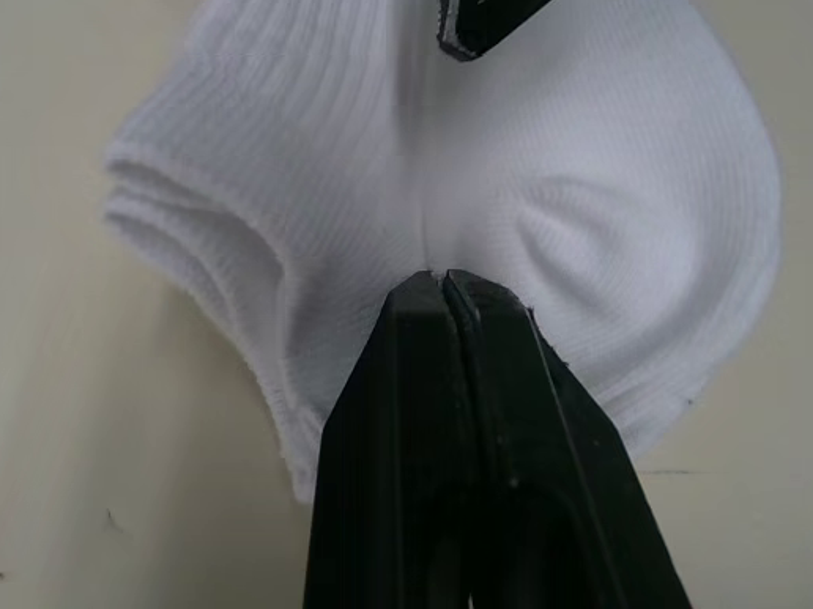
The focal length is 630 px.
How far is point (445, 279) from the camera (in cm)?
8.8
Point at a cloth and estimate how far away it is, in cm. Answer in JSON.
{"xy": [314, 159], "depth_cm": 9.5}
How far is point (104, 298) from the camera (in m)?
0.105
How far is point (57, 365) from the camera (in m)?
0.104
